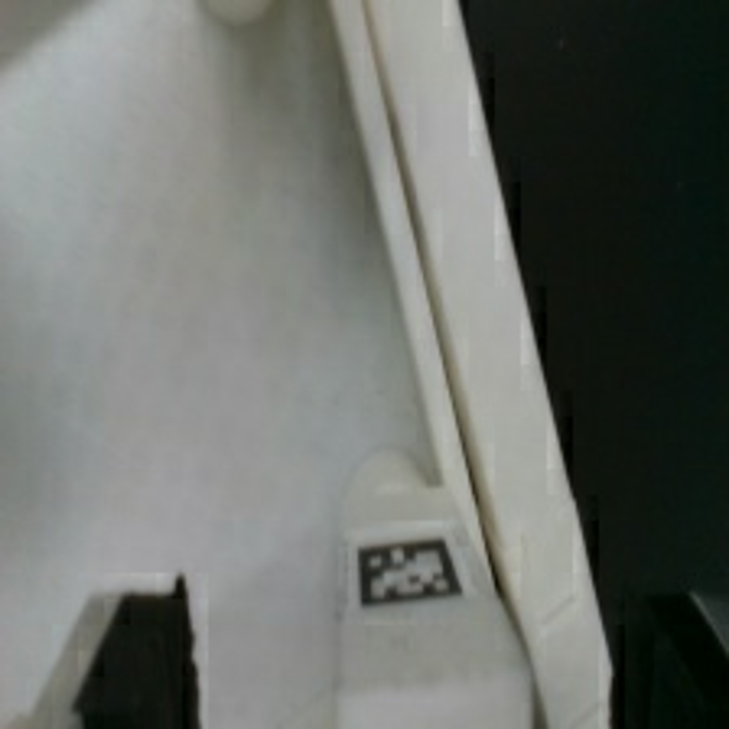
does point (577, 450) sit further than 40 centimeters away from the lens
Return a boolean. false
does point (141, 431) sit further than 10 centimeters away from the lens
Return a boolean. true
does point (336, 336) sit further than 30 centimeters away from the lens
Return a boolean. false
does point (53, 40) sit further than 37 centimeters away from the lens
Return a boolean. false
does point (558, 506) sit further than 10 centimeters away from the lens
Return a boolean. true
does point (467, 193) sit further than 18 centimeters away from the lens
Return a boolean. false
